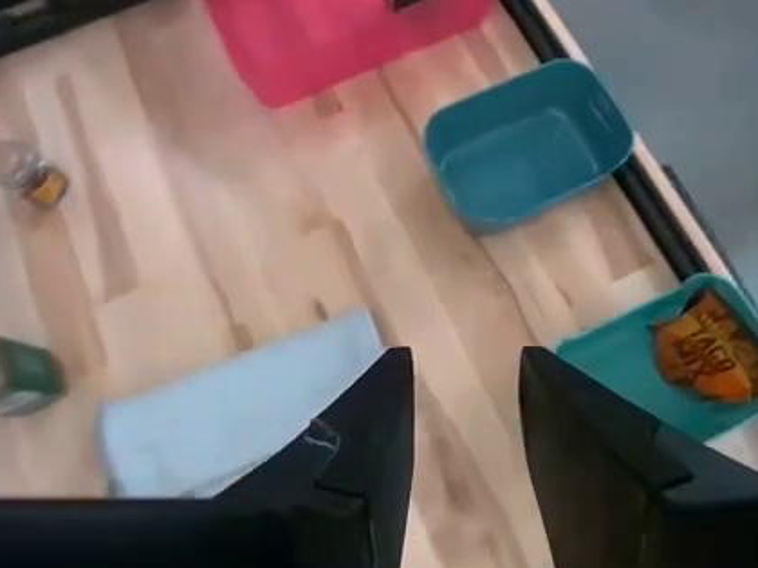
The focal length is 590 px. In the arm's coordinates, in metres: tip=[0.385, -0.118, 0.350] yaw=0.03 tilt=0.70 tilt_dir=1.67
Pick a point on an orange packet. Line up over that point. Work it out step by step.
Orange packet: at (711, 348)
Going straight down, the gripper lands at: (461, 458)
Offset right in the image ≈ 0.167 m
Offset up in the image ≈ 0.067 m
Image right, in the arm's axes = (cos(yaw), sin(yaw)) = (cos(0.03), sin(0.03)) = (1.000, 0.030)
Image up, in the arm's axes = (-sin(yaw), cos(yaw)) = (-0.030, 1.000)
Move = offset right × image right + offset up × image up = 0.167 × (1.000, 0.030) + 0.067 × (-0.030, 1.000) = (0.165, 0.072) m
Target = tip + move = (0.385, -0.118) + (0.165, 0.072) = (0.550, -0.046) m
Length of the move = √(0.165² + 0.072²) = 0.180 m
Lined up before moving (within 0.02 m)? 0.180 ≥ 0.02, so no
